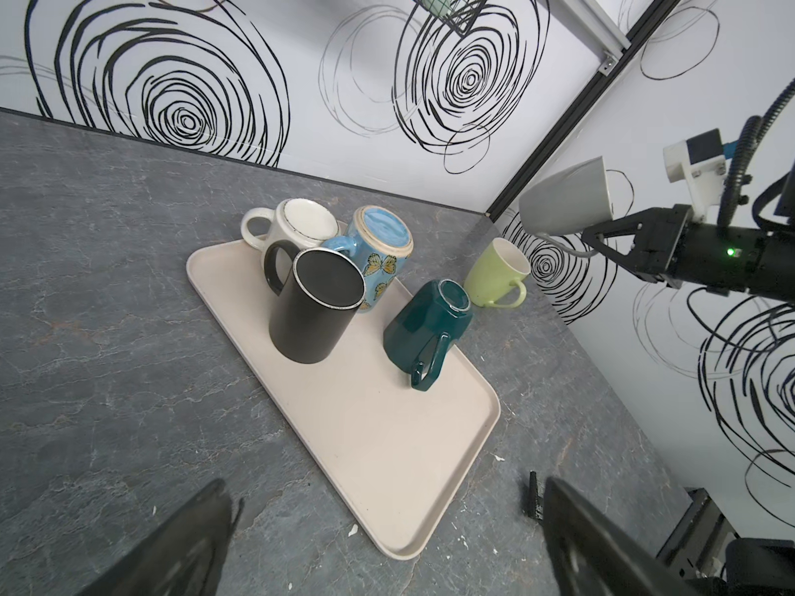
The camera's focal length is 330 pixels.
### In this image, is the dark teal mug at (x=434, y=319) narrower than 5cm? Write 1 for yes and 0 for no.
0

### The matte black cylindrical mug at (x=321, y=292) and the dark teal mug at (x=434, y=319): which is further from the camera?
dark teal mug

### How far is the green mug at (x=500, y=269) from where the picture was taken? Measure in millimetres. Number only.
566

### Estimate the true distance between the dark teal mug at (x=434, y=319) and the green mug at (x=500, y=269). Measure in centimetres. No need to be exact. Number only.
23

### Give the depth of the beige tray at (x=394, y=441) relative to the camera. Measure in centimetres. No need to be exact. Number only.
38

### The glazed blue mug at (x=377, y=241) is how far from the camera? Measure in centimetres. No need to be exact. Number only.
39

